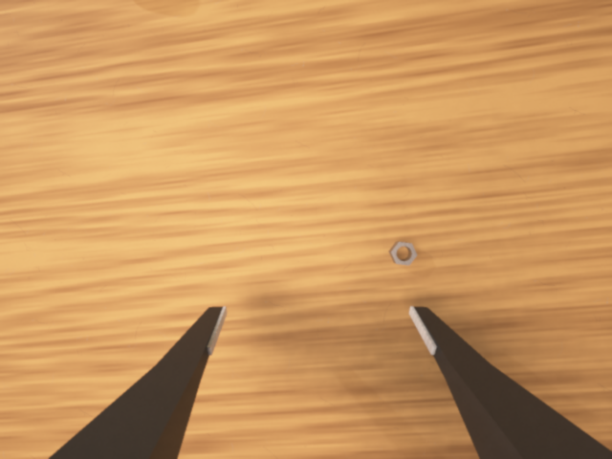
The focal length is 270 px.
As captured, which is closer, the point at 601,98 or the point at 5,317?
the point at 601,98

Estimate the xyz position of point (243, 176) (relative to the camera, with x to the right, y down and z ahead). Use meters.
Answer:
(-0.039, -0.033, 0.168)

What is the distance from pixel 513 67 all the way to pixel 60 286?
31.3 cm

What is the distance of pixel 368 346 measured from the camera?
0.533 feet

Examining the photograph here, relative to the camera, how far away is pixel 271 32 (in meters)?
0.167

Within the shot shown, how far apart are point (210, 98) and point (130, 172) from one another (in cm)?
7.1

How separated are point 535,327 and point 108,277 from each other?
263mm

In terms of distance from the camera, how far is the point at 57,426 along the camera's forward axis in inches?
7.00

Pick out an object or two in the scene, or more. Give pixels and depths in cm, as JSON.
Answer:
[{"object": "nut", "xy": [409, 256], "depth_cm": 15.6}]

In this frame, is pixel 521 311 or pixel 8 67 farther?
pixel 8 67

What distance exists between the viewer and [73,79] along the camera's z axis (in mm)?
177

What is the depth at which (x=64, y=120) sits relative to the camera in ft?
0.582

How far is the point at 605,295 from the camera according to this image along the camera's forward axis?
0.152 meters

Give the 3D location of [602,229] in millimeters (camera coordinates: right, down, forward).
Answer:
(169, 0, 153)

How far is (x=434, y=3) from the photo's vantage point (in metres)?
0.160

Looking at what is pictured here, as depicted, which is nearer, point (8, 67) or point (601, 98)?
point (601, 98)

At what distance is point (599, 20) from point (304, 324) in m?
0.244

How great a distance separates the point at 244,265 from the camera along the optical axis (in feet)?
0.552
